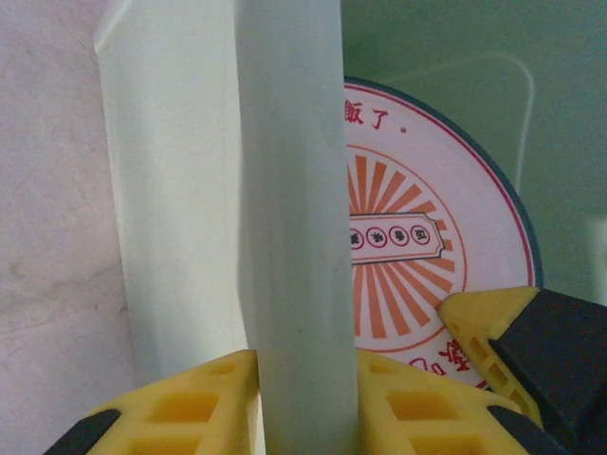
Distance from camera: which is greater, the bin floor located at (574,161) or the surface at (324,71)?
bin floor located at (574,161)
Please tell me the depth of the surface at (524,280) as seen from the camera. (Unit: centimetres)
18.6
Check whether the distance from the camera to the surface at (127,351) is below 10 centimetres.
no
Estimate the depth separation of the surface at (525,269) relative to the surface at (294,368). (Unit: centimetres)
12.2
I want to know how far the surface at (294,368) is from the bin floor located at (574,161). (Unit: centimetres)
26.4
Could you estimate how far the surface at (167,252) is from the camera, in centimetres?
16.3
